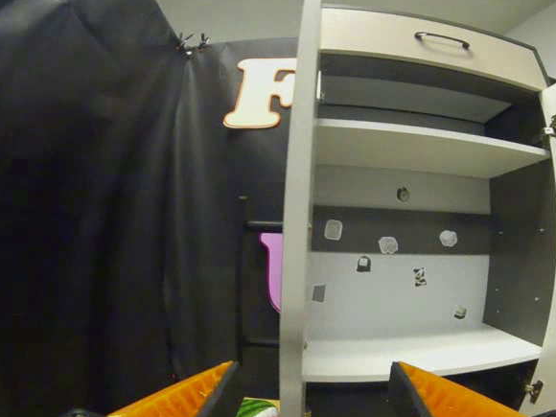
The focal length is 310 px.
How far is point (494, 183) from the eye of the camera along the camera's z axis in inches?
11.40

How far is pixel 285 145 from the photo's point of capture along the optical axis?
38.4 centimetres

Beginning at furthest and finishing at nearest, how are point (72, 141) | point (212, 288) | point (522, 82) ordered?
point (212, 288)
point (72, 141)
point (522, 82)

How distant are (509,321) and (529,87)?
0.268 metres

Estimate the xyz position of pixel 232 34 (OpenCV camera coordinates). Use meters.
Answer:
(-0.086, -0.331, 0.433)

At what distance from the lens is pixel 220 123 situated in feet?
1.302

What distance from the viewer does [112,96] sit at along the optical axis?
282mm

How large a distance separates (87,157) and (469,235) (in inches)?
16.55

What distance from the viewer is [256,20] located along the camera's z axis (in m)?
0.427

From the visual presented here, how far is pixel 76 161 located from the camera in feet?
0.818

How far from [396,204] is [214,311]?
269 millimetres

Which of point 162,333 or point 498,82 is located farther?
point 162,333

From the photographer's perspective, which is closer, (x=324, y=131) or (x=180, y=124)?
(x=324, y=131)

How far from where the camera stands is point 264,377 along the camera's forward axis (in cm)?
36.4

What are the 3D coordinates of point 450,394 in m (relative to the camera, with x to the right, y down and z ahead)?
(0.068, 0.086, 0.089)

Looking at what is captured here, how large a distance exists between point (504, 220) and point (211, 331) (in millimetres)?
391

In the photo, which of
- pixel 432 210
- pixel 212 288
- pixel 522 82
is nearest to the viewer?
pixel 522 82

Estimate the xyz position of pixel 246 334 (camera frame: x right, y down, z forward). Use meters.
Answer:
(-0.045, 0.183, 0.367)

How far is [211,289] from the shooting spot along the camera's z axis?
1.229 ft

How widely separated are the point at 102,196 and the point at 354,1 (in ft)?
1.488

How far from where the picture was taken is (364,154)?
0.866 ft

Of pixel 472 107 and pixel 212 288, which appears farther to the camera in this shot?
pixel 212 288

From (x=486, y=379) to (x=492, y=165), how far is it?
0.267 m
